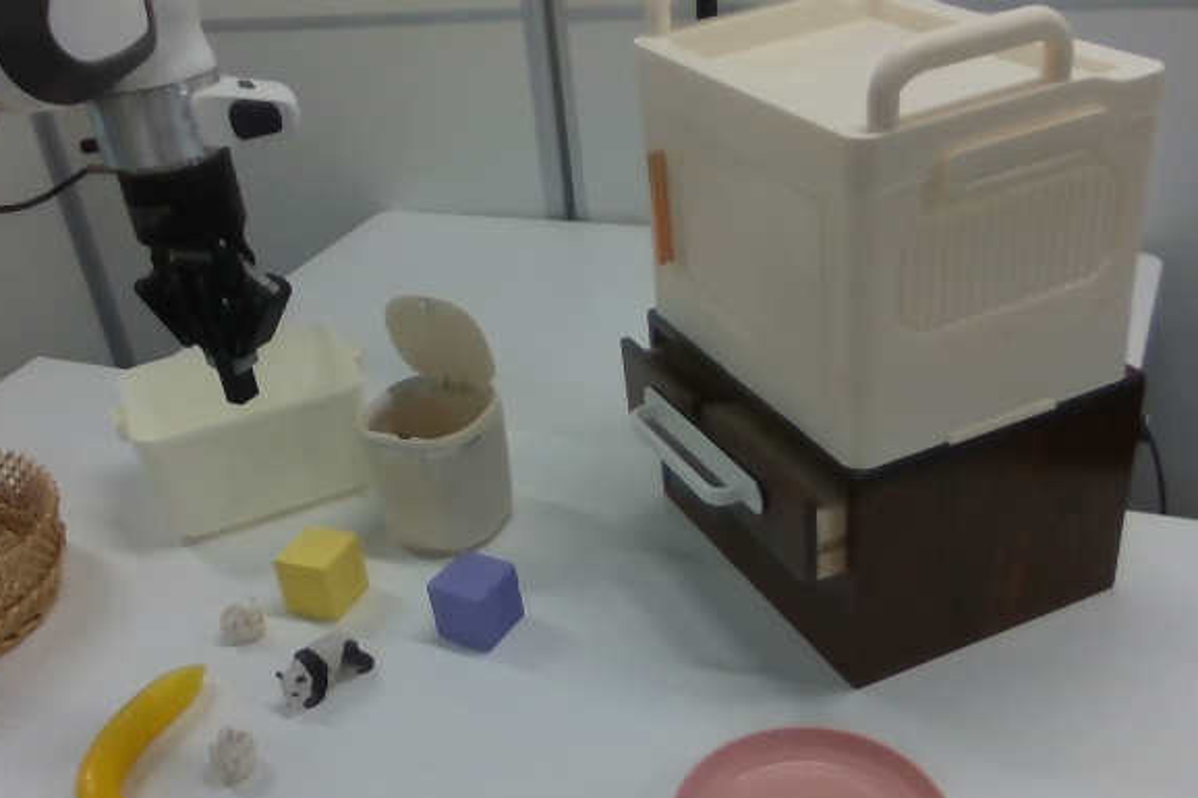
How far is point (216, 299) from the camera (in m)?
0.861
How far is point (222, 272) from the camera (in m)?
0.848
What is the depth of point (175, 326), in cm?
90.1
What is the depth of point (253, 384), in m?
0.911
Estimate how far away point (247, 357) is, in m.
0.899
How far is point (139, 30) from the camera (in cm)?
72.7
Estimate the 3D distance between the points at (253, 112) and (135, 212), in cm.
10.4
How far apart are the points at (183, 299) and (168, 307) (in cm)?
2.9
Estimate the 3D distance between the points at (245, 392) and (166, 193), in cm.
15.8
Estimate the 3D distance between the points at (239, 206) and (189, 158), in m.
0.049
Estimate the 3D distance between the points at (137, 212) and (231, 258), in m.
0.065
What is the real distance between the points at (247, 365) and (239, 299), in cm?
5.6
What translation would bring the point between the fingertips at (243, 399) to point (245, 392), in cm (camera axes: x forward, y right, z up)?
-1.5, 0.5, 0.3
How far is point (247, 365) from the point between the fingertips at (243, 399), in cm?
3.0
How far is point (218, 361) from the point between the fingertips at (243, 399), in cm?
3.7
